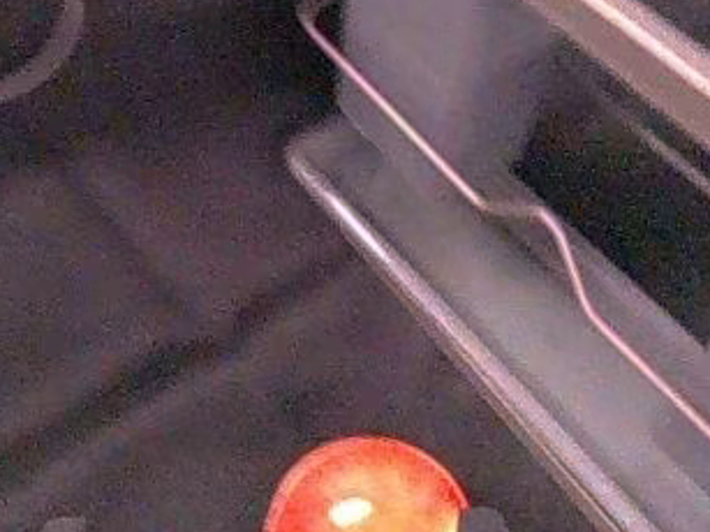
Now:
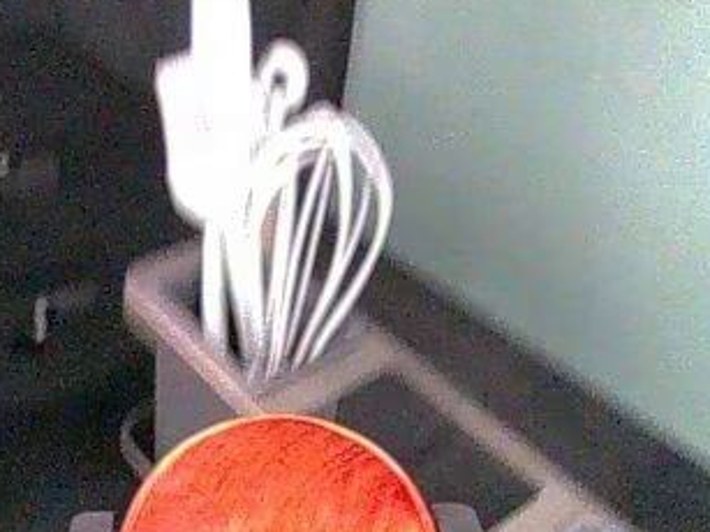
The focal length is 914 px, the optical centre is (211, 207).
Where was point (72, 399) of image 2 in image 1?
[227, 3]
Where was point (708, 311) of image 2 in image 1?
out of view
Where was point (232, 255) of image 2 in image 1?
out of view
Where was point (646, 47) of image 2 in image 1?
out of view
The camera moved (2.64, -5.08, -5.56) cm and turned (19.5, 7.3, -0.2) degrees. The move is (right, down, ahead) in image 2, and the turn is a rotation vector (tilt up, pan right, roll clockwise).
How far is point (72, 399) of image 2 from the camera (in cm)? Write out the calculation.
Same point in image 1: (227, 3)
Lens distortion: small
Without the rotation = (227, 3) rotated by (-19.5, -7.3, 0.2) degrees = (110, 318)
Shift in y = 318 - 399 = -81 px
Pixels from centre = 318 - 207 = 111 px
Depth = (focal length * move down - pixels from centre * move ahead) / shift = (914 * (-5.08) - 111 * (-5.56)) / (-81) = (-4643.12 - (-617.16)) / (-81) = -4025.96 / (-81) = 49.7 cm
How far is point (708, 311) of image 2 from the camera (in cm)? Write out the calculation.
Same point in image 1: out of view, so can't triangulate
Depth: about 77.6 cm
